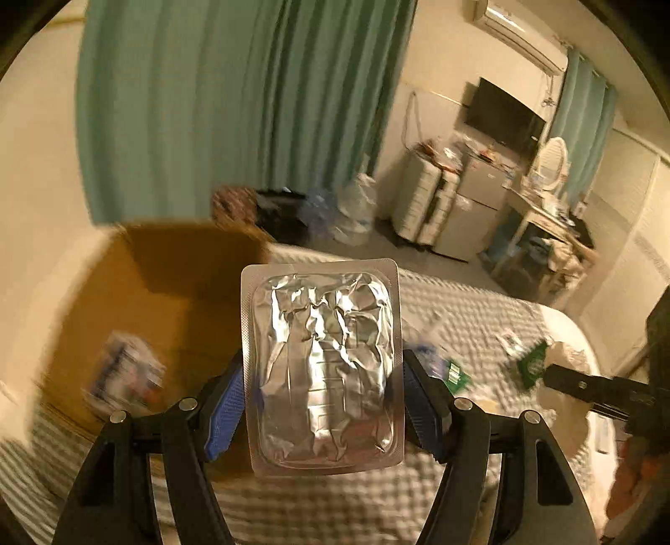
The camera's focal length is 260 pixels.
[request] distance camera the open cardboard box near (167,294)
Report lengths in cm.
[reply] 38.2 centimetres
[request] Given 40 centimetres, is the blurred packet near (125,377) nearer the camera than that? Reply YES or NO.
[reply] YES
[request] Which is at less depth: the silver foil blister pack near (322,365) or point (518,400)?
[reply] the silver foil blister pack near (322,365)
[request] What's the depth to point (397,101) in cm?
[reply] 149.7 centimetres
[request] Is point (184,430) or point (439,358) the nearer one?
[reply] point (184,430)
[request] Could you tell me how far apart the open cardboard box near (167,294) and point (439,358) really are in cm?
[reply] 45.9 centimetres
